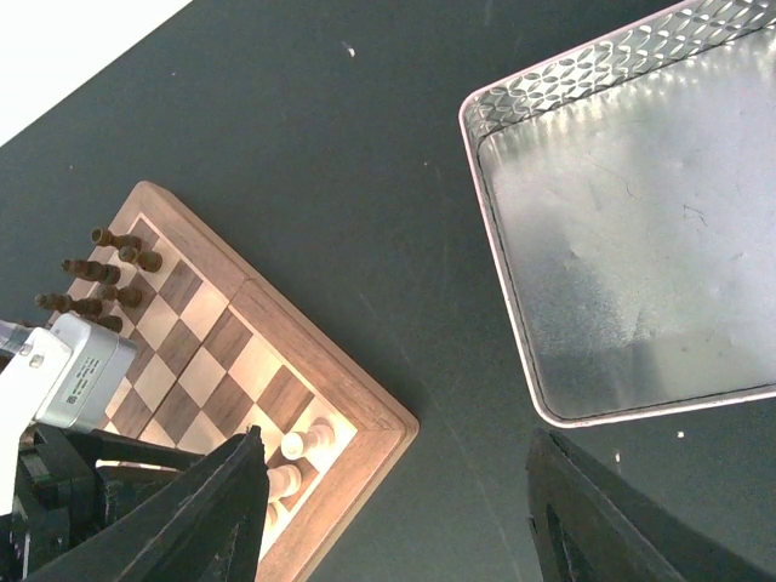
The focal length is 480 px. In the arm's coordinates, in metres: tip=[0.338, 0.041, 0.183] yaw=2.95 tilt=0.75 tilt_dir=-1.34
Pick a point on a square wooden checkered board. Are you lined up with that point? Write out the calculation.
Square wooden checkered board: at (352, 389)
Where the gripper would land if lowered straight down: (512, 418)
Gap right in the picture ≈ -0.084 m
Gap up in the picture ≈ 0.016 m
Picture right, in the arm's axes = (cos(yaw), sin(yaw)) = (cos(2.95), sin(2.95)) = (-0.982, 0.190)
Picture up, in the arm's axes = (-sin(yaw), cos(yaw)) = (-0.190, -0.982)
Move = gap right · picture right + gap up · picture up = -0.084 · (-0.982, 0.190) + 0.016 · (-0.190, -0.982) = (0.079, -0.032) m
Goal = tip + move = (0.338, 0.041) + (0.079, -0.032) = (0.417, 0.009) m
Length of the move = √(0.079² + (-0.032)²) = 0.085 m
Lined up (within 0.02 m)? 0.085 ≥ 0.02, so no
